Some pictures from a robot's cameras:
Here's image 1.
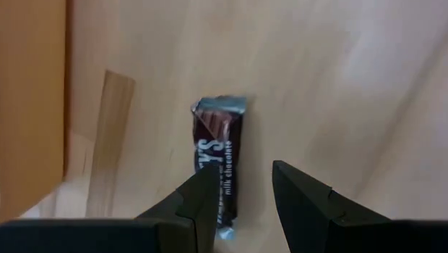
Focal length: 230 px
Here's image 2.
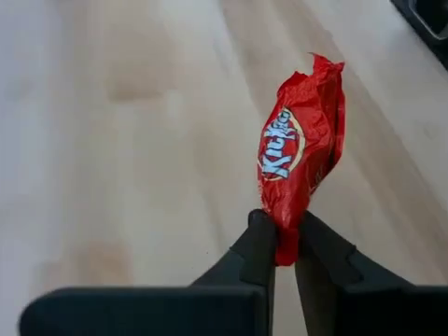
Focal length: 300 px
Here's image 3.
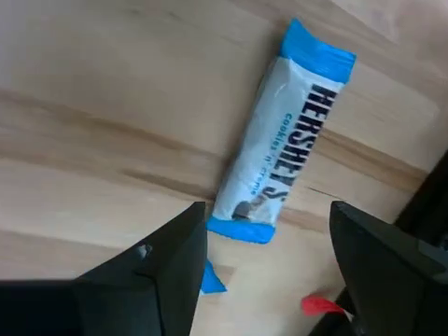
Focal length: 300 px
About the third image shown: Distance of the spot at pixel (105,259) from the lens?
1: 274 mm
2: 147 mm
2
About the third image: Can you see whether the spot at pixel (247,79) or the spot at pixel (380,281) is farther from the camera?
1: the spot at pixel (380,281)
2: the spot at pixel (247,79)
2
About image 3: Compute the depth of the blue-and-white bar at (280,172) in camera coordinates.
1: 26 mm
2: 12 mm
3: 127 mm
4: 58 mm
3
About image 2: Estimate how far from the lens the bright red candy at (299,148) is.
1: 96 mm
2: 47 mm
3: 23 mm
1
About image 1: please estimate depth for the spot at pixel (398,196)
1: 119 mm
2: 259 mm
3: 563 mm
1
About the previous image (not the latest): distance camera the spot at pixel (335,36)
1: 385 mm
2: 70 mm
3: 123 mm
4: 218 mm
4
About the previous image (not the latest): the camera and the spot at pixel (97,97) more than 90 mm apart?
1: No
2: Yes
2
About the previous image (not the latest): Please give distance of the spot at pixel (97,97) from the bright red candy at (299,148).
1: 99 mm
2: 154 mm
2
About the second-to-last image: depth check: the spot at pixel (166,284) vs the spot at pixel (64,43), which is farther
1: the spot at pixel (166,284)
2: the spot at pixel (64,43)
2
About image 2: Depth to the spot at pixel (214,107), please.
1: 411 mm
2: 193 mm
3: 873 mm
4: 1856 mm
2
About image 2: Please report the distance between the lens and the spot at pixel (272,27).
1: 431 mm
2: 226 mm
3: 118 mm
2
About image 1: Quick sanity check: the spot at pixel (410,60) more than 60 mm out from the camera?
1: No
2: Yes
2
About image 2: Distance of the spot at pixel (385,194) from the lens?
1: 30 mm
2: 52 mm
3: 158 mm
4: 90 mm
3
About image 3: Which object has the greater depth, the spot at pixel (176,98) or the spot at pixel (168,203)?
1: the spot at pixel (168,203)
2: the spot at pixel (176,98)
1
